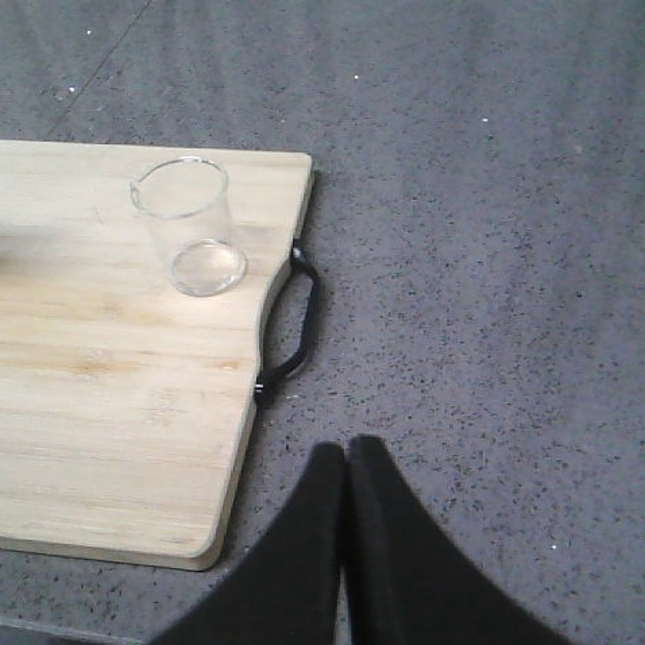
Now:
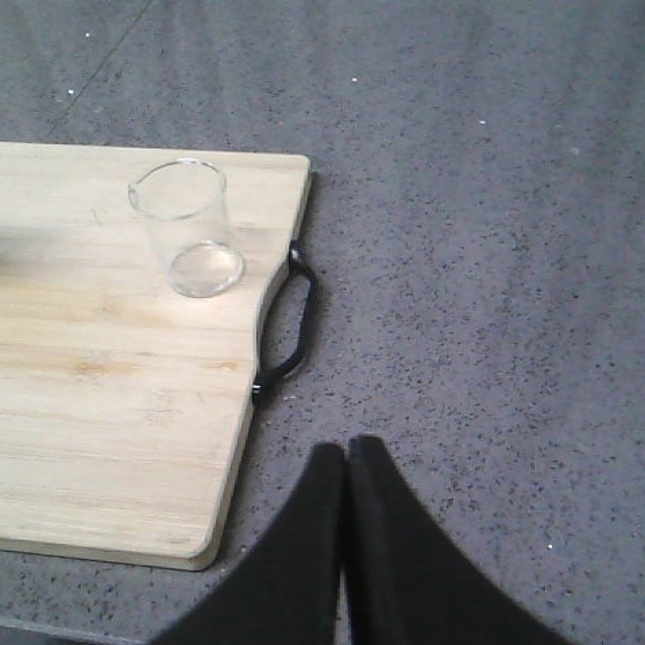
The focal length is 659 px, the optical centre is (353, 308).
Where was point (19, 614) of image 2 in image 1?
[22, 614]
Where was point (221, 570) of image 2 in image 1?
[224, 569]
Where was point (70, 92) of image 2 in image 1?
[71, 90]
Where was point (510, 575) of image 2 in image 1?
[514, 575]
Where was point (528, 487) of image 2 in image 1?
[532, 488]
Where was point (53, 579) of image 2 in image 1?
[56, 579]
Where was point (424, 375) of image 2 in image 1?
[427, 375]
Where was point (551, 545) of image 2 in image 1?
[555, 546]
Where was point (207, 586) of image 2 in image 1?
[209, 586]
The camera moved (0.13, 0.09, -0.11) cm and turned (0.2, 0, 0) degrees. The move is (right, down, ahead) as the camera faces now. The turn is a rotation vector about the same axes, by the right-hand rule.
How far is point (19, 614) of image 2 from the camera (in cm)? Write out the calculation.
Match in image 1: (22, 614)
Lens distortion: small
With the camera's turn undone = (22, 614) rotated by (-0.2, 0, 0) degrees = (21, 617)
Shift in y = 617 - 614 = 3 px, too small to triangulate
Estimated depth ≈ 27.0 cm
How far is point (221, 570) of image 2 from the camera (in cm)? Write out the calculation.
Match in image 1: (224, 569)
Lens distortion: small
With the camera's turn undone = (224, 569) rotated by (-0.2, 0, 0) degrees = (224, 572)
Shift in x = 224 - 221 = 3 px, too small to triangulate
Estimated depth ≈ 27.9 cm
